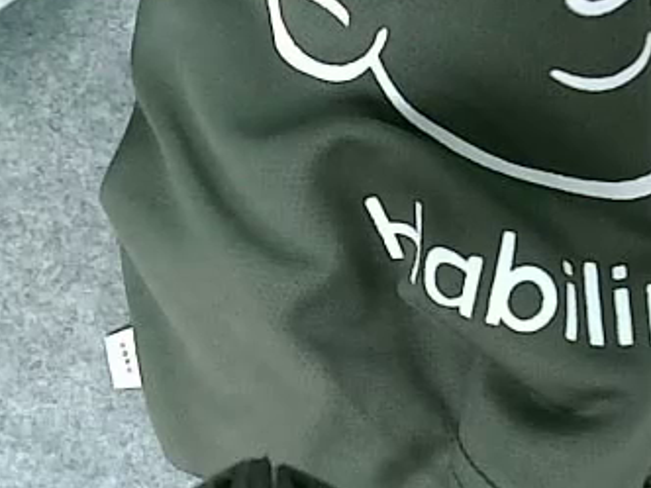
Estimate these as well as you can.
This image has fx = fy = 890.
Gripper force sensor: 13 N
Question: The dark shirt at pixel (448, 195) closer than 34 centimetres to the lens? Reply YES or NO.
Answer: YES

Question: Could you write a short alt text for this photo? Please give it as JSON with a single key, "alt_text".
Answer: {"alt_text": "Dark green fabric item with a white line drawing and white lettering, lying on a speckled grey surface"}

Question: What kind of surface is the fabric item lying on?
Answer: A speckled grey, felt-like surface

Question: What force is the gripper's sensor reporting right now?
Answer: The gripper force sensor reads 13 N.

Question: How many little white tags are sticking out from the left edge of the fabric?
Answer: Just one

